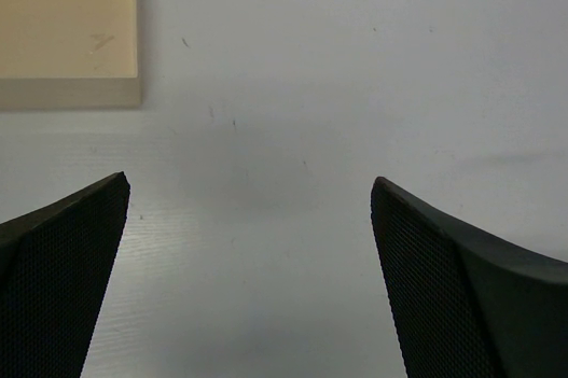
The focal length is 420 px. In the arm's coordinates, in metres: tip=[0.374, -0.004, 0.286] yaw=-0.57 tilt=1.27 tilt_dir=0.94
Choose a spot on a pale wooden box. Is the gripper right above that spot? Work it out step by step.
Pale wooden box: at (31, 29)
Where the gripper would land: (201, 256)
Error right in the image ≈ -0.192 m
Error up in the image ≈ 0.220 m
Image right, in the arm's axes = (cos(yaw), sin(yaw)) = (cos(-0.57), sin(-0.57)) = (0.842, -0.540)
Image up, in the arm's axes = (-sin(yaw), cos(yaw)) = (0.540, 0.842)
Move = error right · image right + error up · image up = -0.192 · (0.842, -0.540) + 0.220 · (0.540, 0.842) = (-0.043, 0.289) m
New position = tip + move = (0.374, -0.004) + (-0.043, 0.289) = (0.331, 0.285) m
Distance to move = √((-0.043)² + 0.289²) = 0.292 m
Lined up (within 0.02 m)? 0.292 ≥ 0.02, so no
